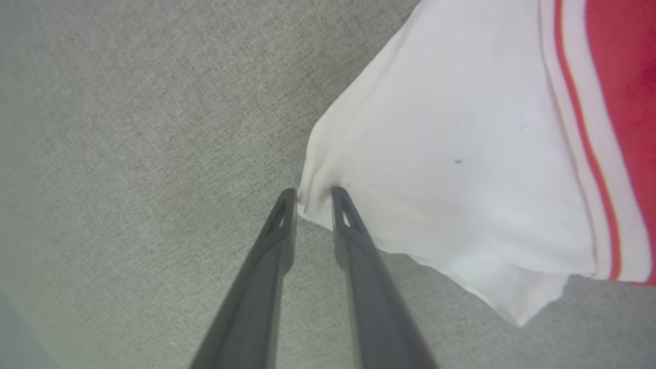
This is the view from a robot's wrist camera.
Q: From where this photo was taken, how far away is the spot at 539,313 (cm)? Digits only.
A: 11.0
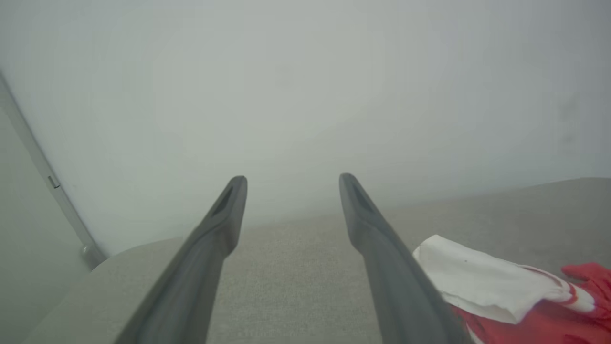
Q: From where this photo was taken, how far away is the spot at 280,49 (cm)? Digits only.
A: 52.1
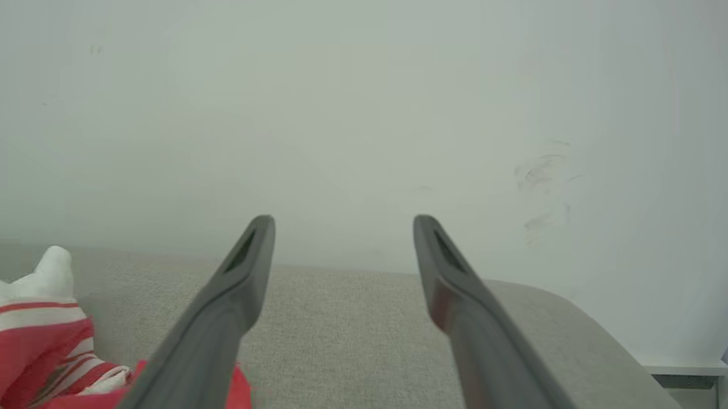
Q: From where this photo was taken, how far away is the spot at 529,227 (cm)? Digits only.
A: 65.7
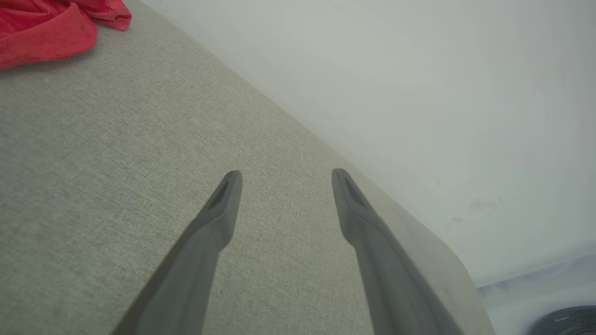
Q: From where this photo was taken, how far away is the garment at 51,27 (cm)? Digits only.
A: 17.8
